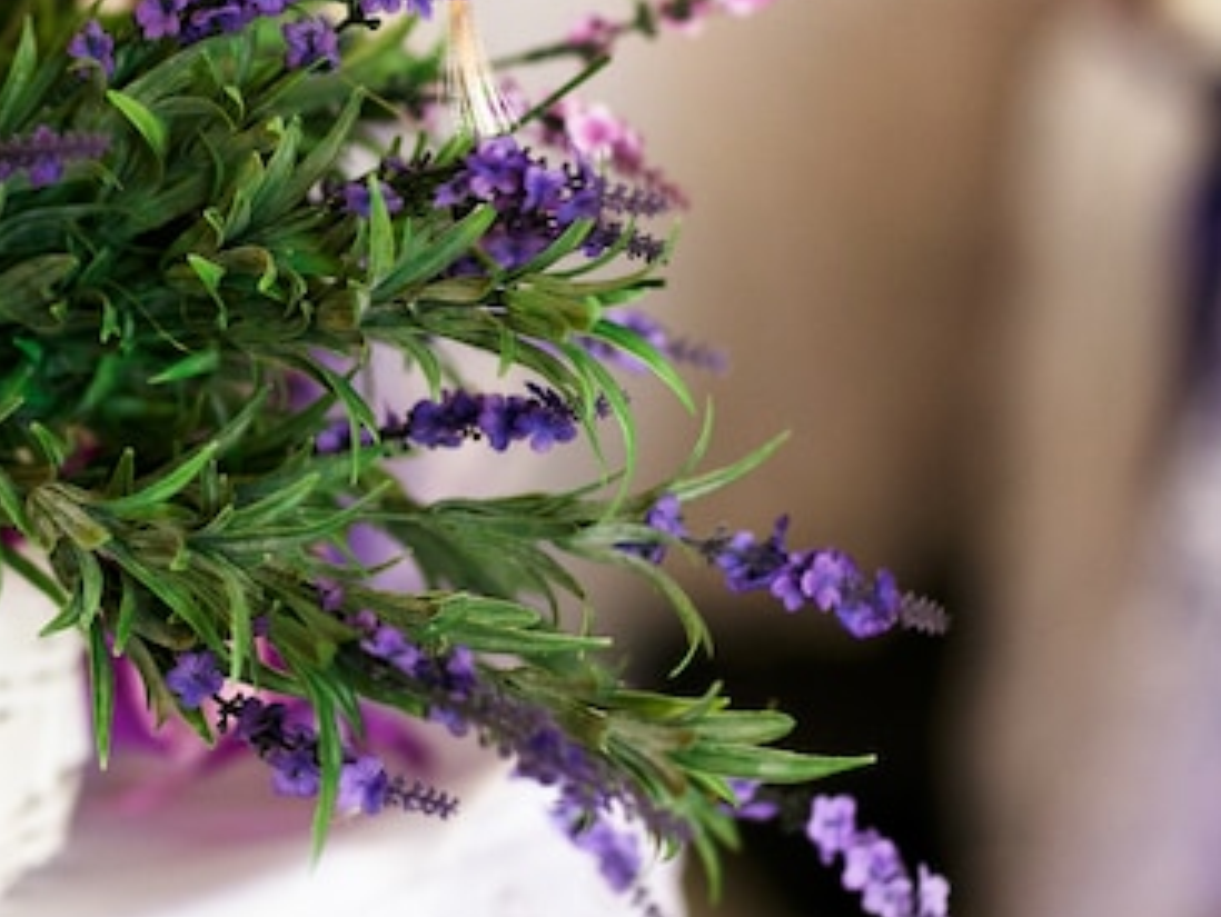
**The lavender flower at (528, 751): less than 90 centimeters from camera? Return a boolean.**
True

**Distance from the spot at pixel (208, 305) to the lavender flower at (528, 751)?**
Approximately 109 millimeters.

